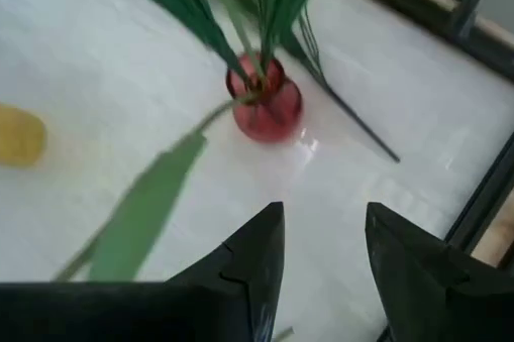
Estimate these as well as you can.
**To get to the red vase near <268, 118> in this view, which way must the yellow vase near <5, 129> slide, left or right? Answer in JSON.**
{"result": "right"}

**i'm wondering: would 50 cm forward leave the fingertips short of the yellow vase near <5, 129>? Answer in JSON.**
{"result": false}

